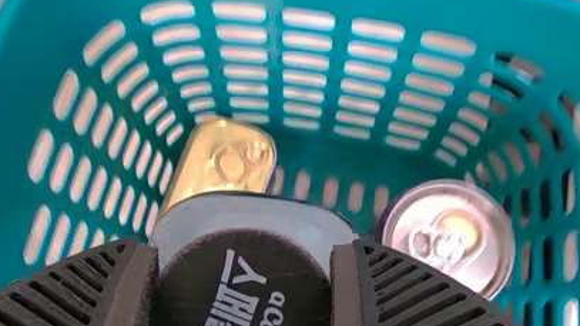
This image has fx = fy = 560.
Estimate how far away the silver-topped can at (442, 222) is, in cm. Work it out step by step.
Real size ≈ 5.2 cm
Endpoints: (398, 199), (513, 260)
Size in the image = √((513 - 398)² + (260 - 199)²) = 130 px
Distance from the camera = focal length × real size / size in the image = 560 × 5.2 / 130 = 22.4 cm
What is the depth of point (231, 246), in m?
0.114
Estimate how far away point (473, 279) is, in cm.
22.5
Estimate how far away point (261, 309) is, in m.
0.112
